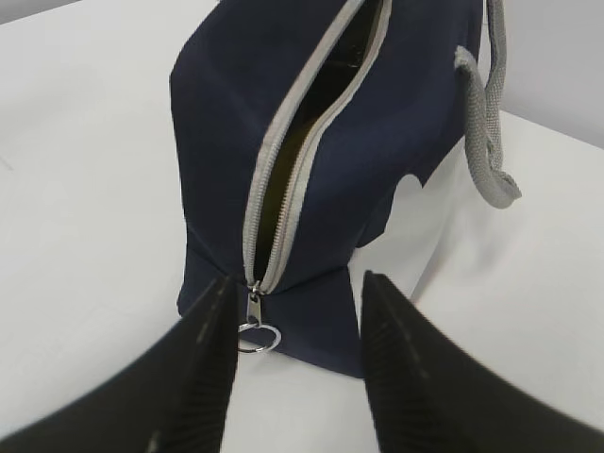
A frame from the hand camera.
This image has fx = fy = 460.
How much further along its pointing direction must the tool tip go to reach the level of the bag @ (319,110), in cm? 12.4
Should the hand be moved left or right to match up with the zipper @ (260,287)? left
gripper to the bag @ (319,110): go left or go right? right
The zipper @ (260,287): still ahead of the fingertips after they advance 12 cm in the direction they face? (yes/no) No.
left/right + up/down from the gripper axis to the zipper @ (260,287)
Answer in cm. 1.8 left; 5.8 down
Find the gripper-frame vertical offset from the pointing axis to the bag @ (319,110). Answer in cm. 2.3 up
